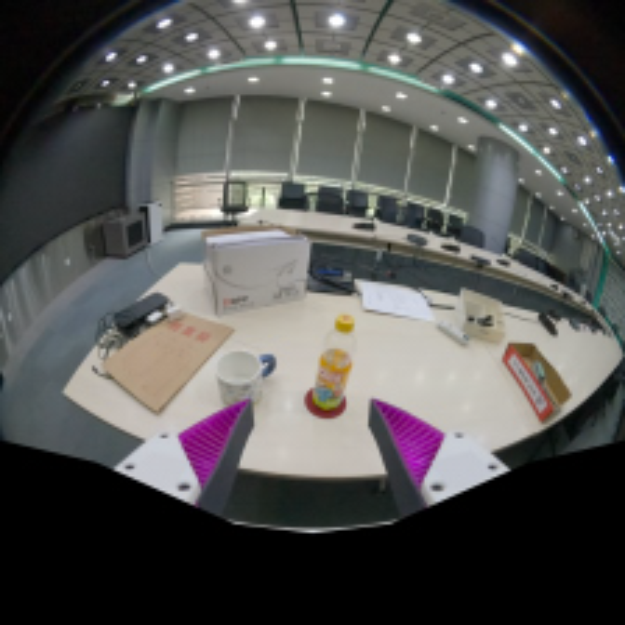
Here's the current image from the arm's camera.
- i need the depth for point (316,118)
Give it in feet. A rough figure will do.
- 13 feet
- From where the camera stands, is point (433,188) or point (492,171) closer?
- point (492,171)
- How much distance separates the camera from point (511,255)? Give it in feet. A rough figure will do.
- 17 feet
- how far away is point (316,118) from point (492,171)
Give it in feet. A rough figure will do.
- 12 feet
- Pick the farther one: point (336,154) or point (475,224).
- point (336,154)
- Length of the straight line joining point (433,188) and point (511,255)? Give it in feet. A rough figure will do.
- 11 feet
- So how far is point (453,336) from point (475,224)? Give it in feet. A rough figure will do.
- 15 feet
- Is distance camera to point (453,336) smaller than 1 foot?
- no
